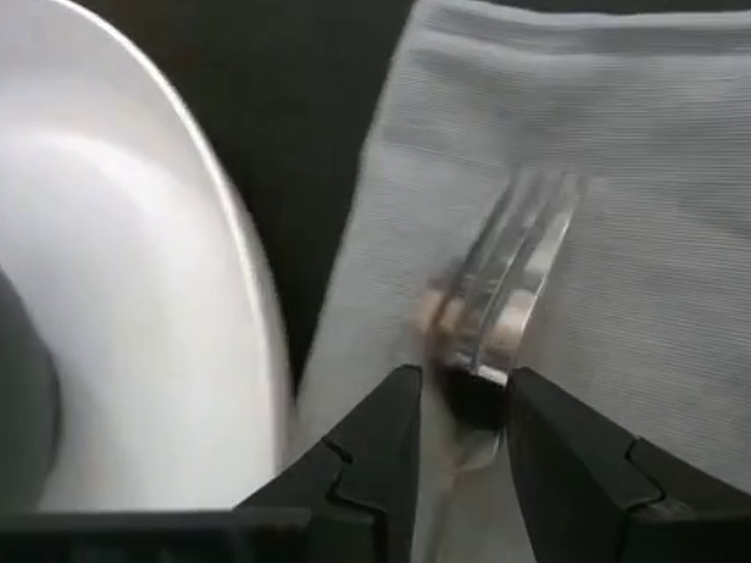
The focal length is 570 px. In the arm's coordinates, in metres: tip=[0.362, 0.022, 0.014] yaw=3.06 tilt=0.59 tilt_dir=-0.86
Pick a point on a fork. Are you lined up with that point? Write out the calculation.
Fork: at (502, 288)
Going straight down, the gripper lands at: (486, 396)
Offset right in the image ≈ 0.002 m
Offset up in the image ≈ 0.021 m
Image right, in the arm's axes = (cos(yaw), sin(yaw)) = (cos(3.06), sin(3.06)) = (-0.997, 0.082)
Image up, in the arm's axes = (-sin(yaw), cos(yaw)) = (-0.082, -0.997)
Move = offset right × image right + offset up × image up = 0.002 × (-0.997, 0.082) + 0.021 × (-0.082, -0.997) = (-0.004, -0.021) m
Goal = tip + move = (0.362, 0.022) + (-0.004, -0.021) = (0.358, 0.001) m
Distance to move = √((-0.004)² + (-0.021)²) = 0.021 m
Lined up (within 0.02 m)? 0.021 ≥ 0.02, so no
